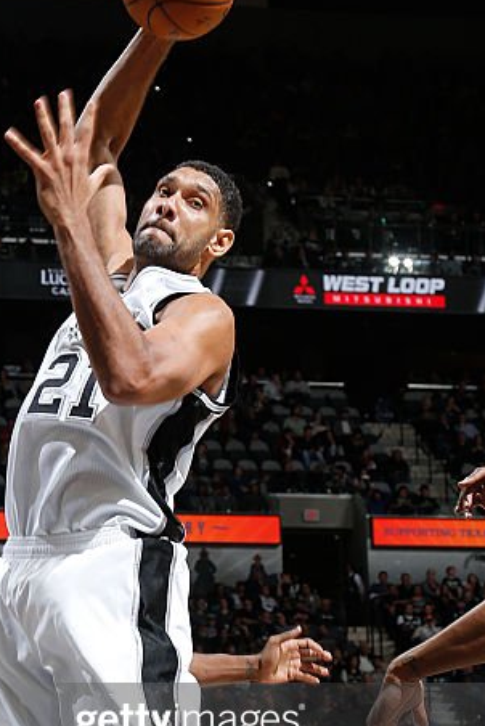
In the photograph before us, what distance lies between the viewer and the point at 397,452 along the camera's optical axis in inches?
1046

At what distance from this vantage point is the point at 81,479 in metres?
4.24

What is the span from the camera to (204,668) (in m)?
4.86

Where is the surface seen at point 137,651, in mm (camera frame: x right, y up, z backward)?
(-236, -647, -4056)

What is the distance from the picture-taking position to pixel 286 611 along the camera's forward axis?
22682 mm

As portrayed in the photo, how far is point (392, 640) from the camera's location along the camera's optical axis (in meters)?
23.3

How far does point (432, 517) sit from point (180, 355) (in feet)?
70.4

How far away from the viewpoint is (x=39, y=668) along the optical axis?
4.10 metres

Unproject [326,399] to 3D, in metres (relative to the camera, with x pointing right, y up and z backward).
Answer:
(1.29, -0.56, -27.99)

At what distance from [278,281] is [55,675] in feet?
71.9

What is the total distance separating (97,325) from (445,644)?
107 centimetres

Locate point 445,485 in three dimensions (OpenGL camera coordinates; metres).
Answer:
(2.92, -1.77, -26.28)

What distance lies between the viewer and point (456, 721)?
21.0 meters

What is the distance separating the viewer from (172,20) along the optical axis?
456 cm

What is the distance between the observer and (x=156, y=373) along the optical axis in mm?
3980
